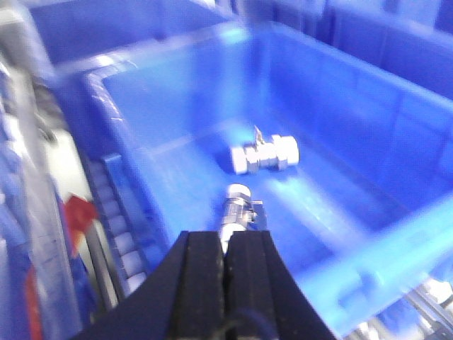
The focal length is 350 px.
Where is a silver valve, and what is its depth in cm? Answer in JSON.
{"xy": [279, 154], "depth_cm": 50.7}
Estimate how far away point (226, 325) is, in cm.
7.3
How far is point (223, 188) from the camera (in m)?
0.499
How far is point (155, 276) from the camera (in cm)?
8.9
